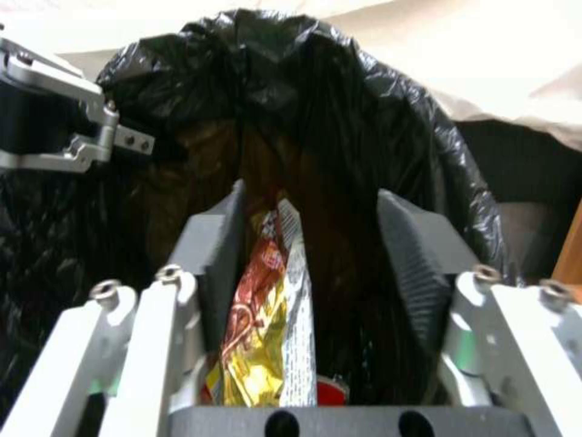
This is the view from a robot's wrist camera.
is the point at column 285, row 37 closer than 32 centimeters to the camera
Yep

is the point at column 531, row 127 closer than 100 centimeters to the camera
Yep

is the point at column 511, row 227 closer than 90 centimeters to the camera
Yep

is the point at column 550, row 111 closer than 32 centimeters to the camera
Nope

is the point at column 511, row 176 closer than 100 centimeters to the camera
Yep

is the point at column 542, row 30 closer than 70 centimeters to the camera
Yep

